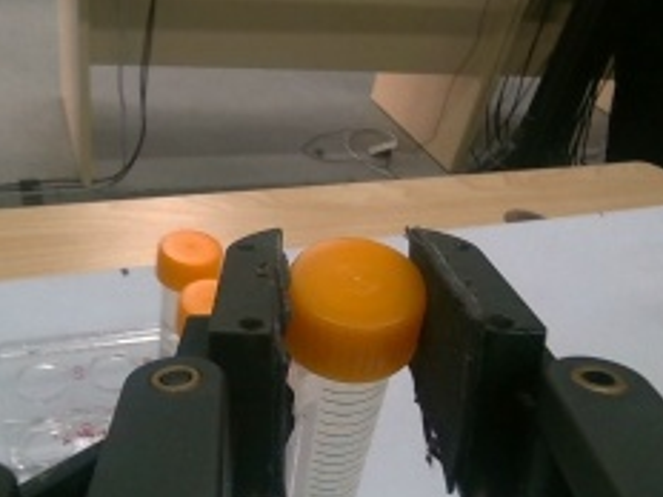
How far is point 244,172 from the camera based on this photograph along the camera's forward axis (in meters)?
1.818

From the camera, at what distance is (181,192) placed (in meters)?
1.668

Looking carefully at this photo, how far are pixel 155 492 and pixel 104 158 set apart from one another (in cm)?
178.3

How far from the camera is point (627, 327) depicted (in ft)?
1.382

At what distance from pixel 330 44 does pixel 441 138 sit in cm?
61.3

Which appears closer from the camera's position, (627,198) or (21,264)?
(21,264)

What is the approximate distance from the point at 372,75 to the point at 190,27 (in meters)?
1.303

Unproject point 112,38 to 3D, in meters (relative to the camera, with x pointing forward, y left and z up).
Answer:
(1.397, 0.500, 0.479)

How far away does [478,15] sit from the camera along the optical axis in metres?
1.741

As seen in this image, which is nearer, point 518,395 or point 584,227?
point 518,395

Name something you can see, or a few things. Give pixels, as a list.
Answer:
- clear plastic rack (70, 387)
- orange cap (355, 307)

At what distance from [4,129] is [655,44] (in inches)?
65.91

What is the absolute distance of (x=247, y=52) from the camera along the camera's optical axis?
1.539 m

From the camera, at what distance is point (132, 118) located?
6.008 ft

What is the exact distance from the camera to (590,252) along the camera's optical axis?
490 millimetres

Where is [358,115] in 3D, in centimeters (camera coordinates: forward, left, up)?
(233.6, -9.5, 49.0)

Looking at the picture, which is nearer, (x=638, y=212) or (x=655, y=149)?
(x=638, y=212)

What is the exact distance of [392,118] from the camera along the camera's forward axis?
7.742ft
